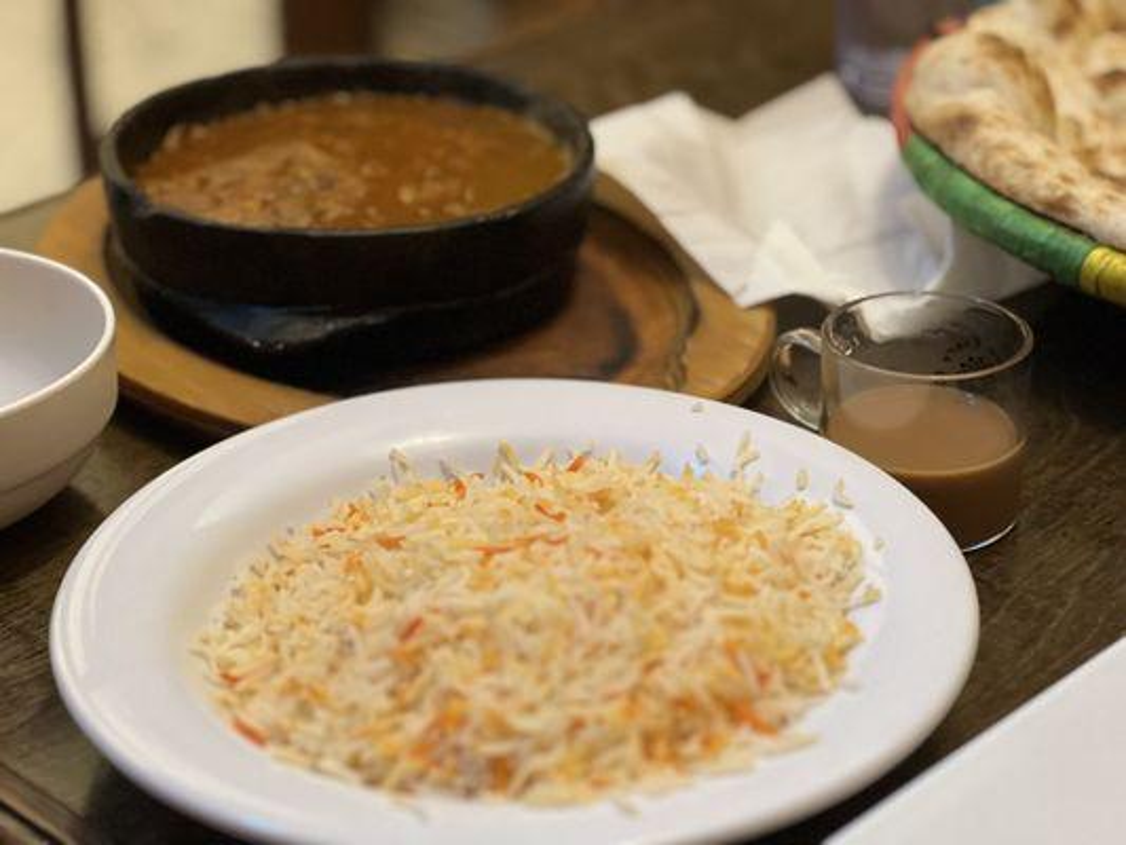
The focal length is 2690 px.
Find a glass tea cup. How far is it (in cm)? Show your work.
Location: (922, 400)
Opposite edges: (822, 324), (1019, 474)
Span in the image = sqrt((1019 - 822)**2 + (474 - 324)**2) = 248 px
Physical span ~ 7.5 cm
Distance from the camera = focal length * physical span / span in the image = 2690 * 7.5 / 248 = 81.4 cm
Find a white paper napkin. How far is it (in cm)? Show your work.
Location: (797, 201)
Opposite edges: (594, 134), (1042, 277)
Span in the image = sqrt((1042 - 594)**2 + (277 - 134)**2) = 470 px
Physical span ~ 17.9 cm
Distance from the camera = focal length * physical span / span in the image = 2690 * 17.9 / 470 = 102.4 cm
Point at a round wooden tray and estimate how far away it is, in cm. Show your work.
Location: (584, 339)
Opposite edges: (121, 332), (774, 326)
Span in the image = sqrt((774 - 121)**2 + (332 - 326)**2) = 653 px
Physical span ~ 22.2 cm
Distance from the camera = focal length * physical span / span in the image = 2690 * 22.2 / 653 = 91.5 cm
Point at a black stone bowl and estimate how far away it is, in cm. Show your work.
Location: (343, 265)
Opposite edges: (115, 231), (579, 239)
Span in the image = sqrt((579 - 115)**2 + (239 - 231)**2) = 464 px
Physical span ~ 15.2 cm
Distance from the camera = focal length * physical span / span in the image = 2690 * 15.2 / 464 = 88.1 cm
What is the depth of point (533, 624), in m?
0.694
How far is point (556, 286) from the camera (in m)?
0.933
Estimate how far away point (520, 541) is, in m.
0.725
